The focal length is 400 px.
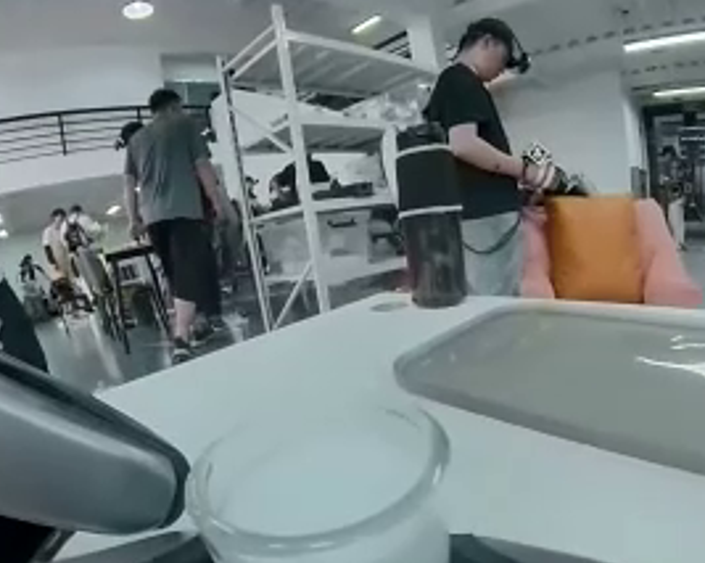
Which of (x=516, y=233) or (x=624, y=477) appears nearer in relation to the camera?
(x=624, y=477)

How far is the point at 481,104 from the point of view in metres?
1.454

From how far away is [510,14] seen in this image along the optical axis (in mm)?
3899

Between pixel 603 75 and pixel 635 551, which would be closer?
pixel 635 551

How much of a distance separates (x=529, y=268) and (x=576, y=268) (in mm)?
214

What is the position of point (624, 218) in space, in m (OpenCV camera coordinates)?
(1.138, -0.294, 1.511)

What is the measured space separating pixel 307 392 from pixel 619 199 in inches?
68.57

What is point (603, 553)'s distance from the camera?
0.418ft

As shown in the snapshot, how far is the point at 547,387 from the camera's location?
10.87 inches

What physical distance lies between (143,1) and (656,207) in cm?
785.8

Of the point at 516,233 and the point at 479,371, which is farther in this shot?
the point at 516,233

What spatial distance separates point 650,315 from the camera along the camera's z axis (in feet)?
1.293

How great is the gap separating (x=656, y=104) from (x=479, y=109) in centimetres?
637.5

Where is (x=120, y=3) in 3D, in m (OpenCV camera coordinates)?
(-3.853, -4.860, 5.646)

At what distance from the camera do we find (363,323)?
21.99 inches

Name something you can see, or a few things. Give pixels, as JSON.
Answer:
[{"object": "cup", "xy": [320, 545]}]

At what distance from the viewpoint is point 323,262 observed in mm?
2063

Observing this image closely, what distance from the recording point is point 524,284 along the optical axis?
1.509 m
